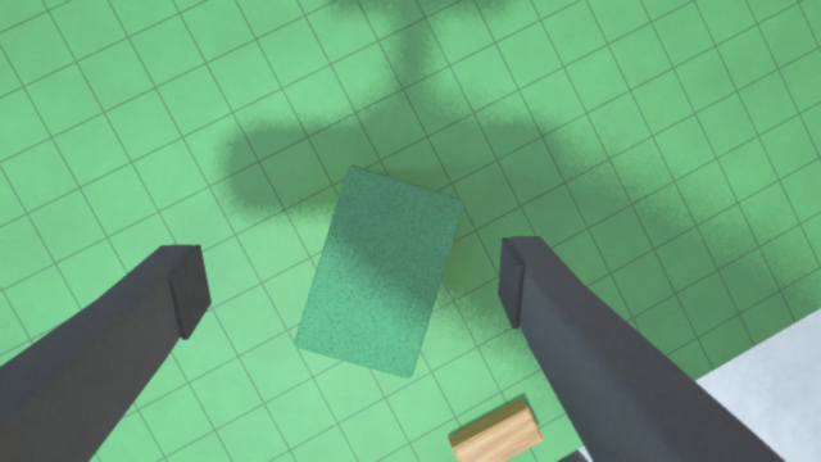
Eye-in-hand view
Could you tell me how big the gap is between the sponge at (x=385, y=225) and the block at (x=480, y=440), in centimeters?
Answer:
~5.2 centimeters
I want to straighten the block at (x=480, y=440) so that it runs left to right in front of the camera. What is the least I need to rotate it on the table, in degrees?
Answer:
~26°
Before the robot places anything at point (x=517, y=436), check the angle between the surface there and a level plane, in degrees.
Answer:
~0°
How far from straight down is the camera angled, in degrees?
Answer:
~5°
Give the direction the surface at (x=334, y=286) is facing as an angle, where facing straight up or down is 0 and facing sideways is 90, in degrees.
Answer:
~0°
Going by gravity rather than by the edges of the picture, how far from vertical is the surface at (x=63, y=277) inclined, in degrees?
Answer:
~90°
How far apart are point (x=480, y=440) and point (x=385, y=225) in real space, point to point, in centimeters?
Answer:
~13.0 centimeters
